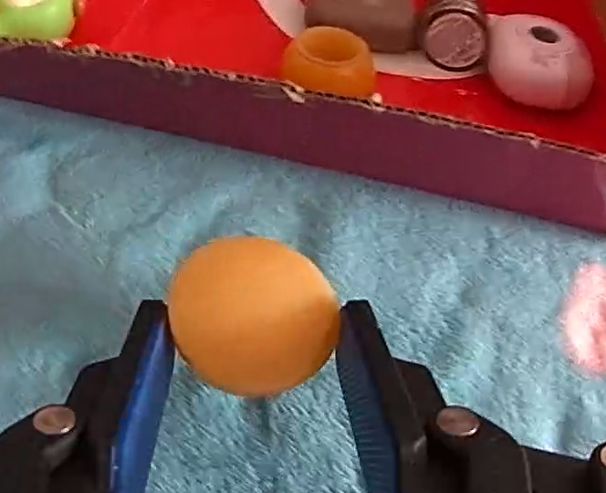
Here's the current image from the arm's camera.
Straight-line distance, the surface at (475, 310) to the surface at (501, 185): 3.9 cm.
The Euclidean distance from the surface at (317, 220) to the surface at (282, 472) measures 7.8 cm.
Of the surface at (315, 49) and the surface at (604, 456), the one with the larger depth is the surface at (315, 49).
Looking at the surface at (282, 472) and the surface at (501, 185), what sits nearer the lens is the surface at (282, 472).
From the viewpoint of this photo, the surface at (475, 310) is 15.9 cm away.
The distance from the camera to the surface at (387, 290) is 16.1 cm.
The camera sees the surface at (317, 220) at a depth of 17.4 cm.
